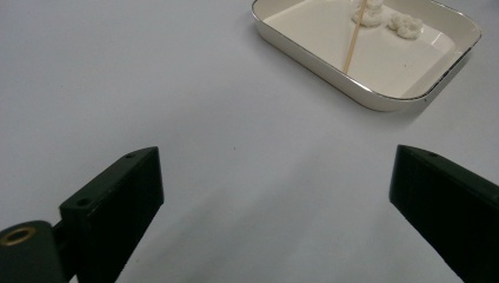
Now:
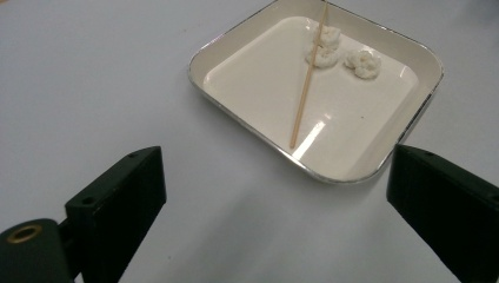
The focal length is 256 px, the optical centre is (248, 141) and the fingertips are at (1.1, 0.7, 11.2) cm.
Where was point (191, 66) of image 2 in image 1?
[254, 6]
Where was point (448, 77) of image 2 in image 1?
[487, 39]
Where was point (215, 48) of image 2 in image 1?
out of view
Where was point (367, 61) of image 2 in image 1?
[410, 22]
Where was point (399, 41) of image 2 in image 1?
[438, 10]
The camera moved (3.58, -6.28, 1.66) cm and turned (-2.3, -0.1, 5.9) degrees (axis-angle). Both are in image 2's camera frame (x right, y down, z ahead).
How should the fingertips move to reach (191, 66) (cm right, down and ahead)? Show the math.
In image 1: (254, 6)
Lens distortion: small
Without the rotation = (254, 6) rotated by (2.3, 0.1, -5.9) degrees = (240, -7)
Shift in y = -7 - 66 = -73 px
Pixels from centre = -7 - 141 = -148 px
Depth = (focal length × move down - pixels from centre × move ahead) / shift = (256 × (-6.28) - (-148) × 1.66) / (-73) = (-1607.68 - (-245.68)) / (-73) = -1362 / (-73) = 18.7 cm
Right of the camera = (x - centre x) × depth / focal length = (191 - 248) × 18.7 / 256 = -4.2 cm
Down from the camera = (y - centre y) × depth / focal length = (66 - 141) × 18.7 / 256 = -5.5 cm
Offset = (right, down, depth) - fingertips = (-4.2, -5.5, 18.7) - (1.1, 0.7, 11.2) = (-5.3, -6.2, 7.5) cm
Between the fingers? no
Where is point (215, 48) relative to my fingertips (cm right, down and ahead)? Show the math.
In image 1: out of view, so can't triangulate
Estimated depth ≈ 20.1 cm
Right of the camera = (x - centre x) × depth / focal length = (215 - 248) × 20.1 / 256 = -2.6 cm
Down from the camera = (y - centre y) × depth / focal length = (48 - 141) × 20.1 / 256 = -7.3 cm
Offset = (right, down, depth) - fingertips = (-2.6, -7.3, 20.1) - (1.1, 0.7, 11.2) = (-3.7, -8.0, 8.9) cm
Between the fingers? no
